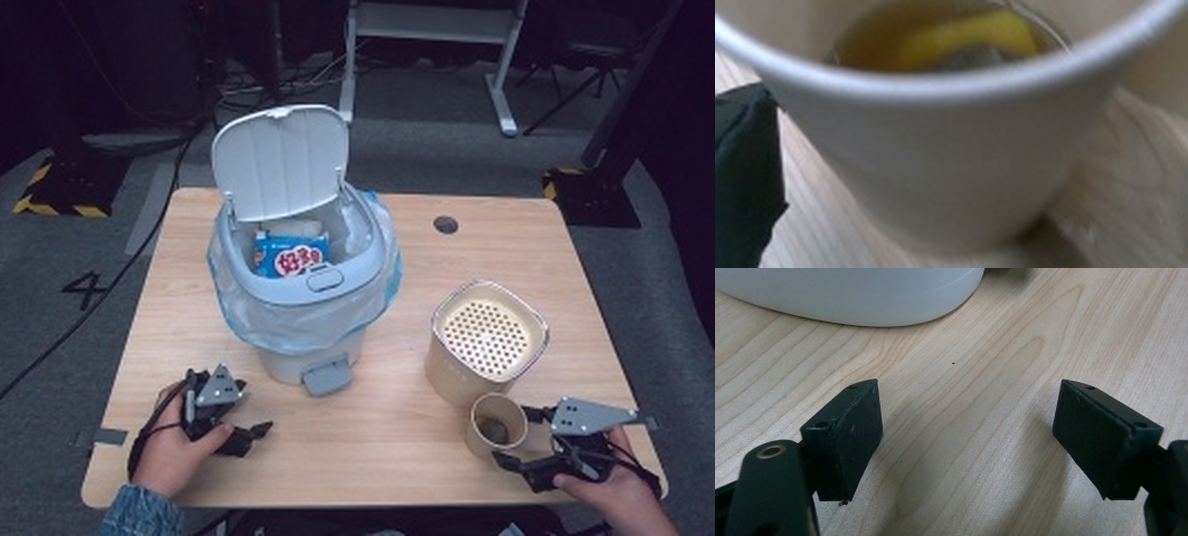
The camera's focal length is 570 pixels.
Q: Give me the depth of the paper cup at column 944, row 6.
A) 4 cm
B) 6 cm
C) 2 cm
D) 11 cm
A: D
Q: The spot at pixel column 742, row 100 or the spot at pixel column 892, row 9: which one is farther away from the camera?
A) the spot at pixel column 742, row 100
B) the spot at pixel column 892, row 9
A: B
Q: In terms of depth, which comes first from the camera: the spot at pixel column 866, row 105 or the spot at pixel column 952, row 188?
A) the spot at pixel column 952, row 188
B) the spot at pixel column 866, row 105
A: B
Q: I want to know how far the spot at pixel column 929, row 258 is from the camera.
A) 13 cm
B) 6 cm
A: A
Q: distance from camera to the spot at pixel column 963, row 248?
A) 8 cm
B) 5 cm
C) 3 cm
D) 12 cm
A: D
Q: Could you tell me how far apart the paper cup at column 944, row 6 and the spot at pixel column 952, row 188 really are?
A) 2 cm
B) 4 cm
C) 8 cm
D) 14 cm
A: B
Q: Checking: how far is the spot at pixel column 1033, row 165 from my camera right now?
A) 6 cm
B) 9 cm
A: B
